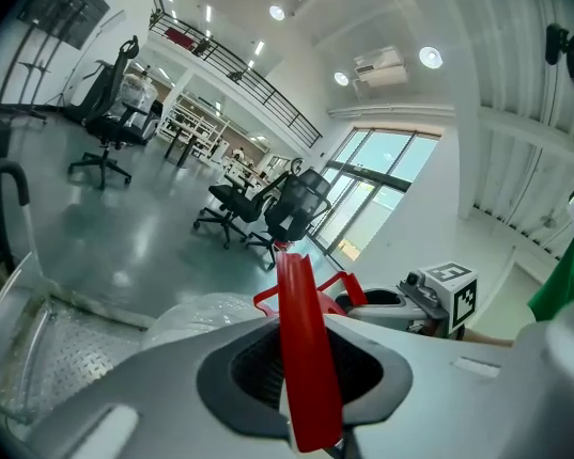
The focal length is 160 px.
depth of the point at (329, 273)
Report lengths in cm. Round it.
313
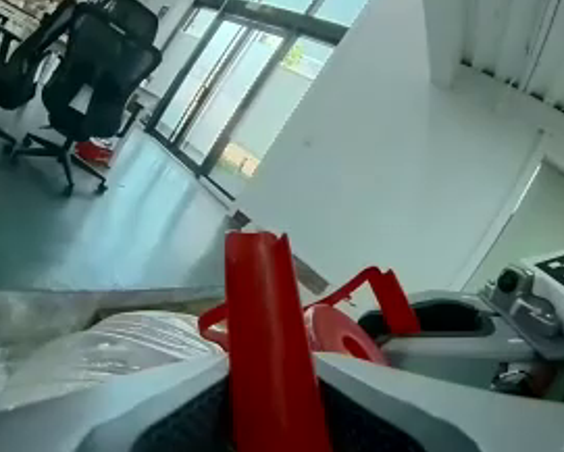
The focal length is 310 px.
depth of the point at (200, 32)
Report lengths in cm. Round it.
477
